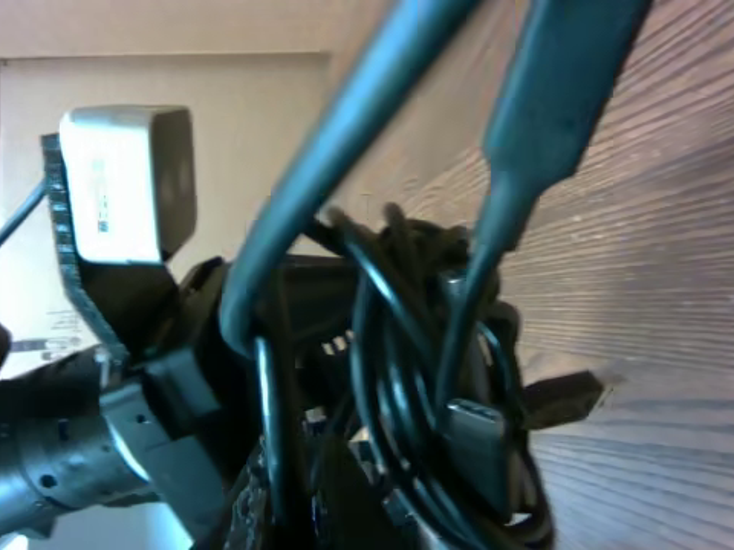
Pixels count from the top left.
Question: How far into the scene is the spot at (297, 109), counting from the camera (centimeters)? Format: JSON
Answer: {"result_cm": 100.5}

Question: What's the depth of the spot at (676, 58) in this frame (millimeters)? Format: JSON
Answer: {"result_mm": 218}

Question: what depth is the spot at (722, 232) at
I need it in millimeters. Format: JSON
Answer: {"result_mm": 208}

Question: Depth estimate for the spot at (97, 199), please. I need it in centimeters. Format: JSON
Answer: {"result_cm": 12.3}

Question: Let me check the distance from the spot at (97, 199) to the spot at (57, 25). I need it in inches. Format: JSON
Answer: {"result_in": 33.3}

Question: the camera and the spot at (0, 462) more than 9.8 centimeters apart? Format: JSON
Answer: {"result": true}

